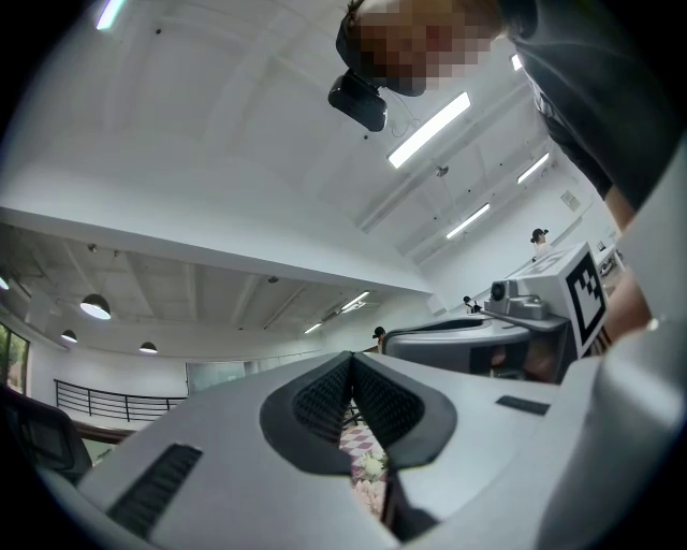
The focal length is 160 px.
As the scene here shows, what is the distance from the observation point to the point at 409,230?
13.411 ft

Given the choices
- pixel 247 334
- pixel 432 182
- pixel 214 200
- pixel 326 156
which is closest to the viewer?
pixel 214 200

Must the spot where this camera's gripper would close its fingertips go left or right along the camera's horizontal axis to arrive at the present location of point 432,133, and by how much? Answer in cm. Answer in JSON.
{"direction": "right", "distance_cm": 107.3}

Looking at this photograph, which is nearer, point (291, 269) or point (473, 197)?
point (291, 269)

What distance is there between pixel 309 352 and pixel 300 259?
5990mm

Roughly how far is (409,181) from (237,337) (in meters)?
7.751

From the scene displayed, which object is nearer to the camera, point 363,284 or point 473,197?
point 363,284

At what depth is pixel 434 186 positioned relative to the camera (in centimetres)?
305.5

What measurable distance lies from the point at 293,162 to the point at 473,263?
214.23 inches

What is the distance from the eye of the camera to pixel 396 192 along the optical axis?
3050 mm

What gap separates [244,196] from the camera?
1.773 m

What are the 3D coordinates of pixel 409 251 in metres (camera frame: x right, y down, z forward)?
(1.920, -0.705, 4.741)

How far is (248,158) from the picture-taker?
6.579 ft

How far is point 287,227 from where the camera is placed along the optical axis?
2.013 meters

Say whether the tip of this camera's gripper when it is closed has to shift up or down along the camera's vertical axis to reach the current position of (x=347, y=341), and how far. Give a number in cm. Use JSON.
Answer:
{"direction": "down", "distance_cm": 267.2}

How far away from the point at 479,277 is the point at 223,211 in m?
6.078

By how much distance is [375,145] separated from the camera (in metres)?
2.339

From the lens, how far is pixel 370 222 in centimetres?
353.2

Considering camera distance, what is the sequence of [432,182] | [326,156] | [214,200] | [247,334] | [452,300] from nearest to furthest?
[214,200] → [326,156] → [432,182] → [452,300] → [247,334]

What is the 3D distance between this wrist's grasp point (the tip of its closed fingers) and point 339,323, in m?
6.933

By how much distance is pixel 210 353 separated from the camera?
182.09 inches

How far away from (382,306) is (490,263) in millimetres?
3924

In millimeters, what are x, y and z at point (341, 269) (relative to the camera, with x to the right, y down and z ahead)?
(-74, -84, 2338)

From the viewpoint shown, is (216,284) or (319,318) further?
(319,318)

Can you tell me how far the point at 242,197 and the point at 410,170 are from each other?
9.488 feet

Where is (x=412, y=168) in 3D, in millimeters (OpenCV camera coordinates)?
(1248, -2031, 2614)

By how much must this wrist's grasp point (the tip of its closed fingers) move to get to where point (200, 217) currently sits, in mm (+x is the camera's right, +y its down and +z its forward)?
(-1444, -616, 1097)
